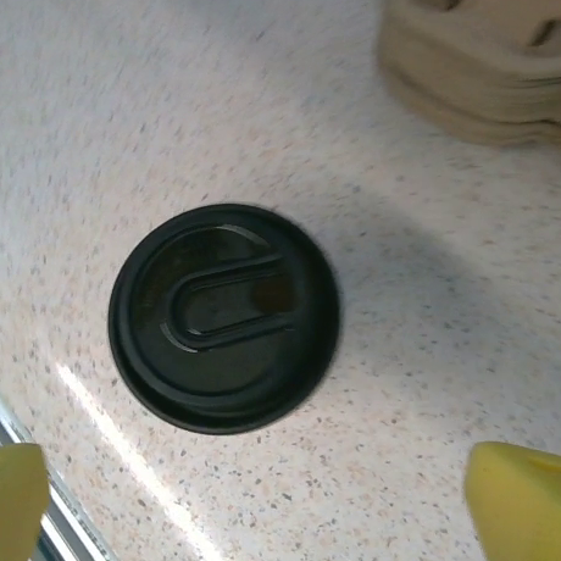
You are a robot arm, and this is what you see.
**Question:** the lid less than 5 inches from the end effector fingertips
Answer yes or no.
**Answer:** Yes.

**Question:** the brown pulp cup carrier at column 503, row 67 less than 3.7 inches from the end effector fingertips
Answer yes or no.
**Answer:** No.

